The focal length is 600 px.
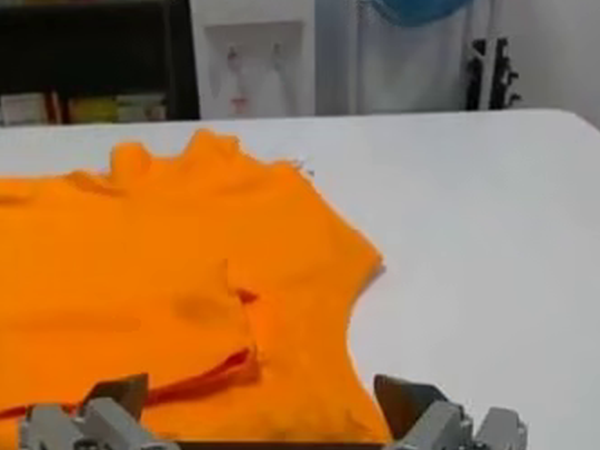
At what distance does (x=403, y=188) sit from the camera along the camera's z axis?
48.5cm

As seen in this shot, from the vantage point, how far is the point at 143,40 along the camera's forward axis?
5.885 feet

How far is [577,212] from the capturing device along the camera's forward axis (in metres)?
0.439

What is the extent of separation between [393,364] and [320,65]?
64.48 inches

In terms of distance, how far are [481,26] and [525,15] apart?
127mm

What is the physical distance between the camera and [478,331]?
0.316 metres

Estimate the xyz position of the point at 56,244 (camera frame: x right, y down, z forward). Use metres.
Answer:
(-0.172, 0.014, 0.405)

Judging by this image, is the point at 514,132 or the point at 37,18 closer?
the point at 514,132

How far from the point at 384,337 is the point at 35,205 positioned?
0.309 meters

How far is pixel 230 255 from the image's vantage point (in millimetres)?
386

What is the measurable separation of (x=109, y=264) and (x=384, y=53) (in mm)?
1597

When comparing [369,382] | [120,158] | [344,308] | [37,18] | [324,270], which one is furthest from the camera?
[37,18]

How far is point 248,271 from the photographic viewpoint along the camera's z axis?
36.6 centimetres

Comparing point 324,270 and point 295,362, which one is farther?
point 324,270

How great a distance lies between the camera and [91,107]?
1793 mm

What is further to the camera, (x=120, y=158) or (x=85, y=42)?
(x=85, y=42)

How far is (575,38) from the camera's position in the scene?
5.988ft

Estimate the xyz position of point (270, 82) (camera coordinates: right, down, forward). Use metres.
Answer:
(-0.080, -0.357, 1.522)

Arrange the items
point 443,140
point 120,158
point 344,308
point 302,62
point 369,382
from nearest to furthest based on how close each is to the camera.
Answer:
point 369,382 → point 344,308 → point 120,158 → point 443,140 → point 302,62

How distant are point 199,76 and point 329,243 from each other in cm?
119.7

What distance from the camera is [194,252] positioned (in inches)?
15.44

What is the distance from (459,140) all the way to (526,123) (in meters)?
0.083

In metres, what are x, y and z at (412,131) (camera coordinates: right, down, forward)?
(0.110, -0.093, 0.615)
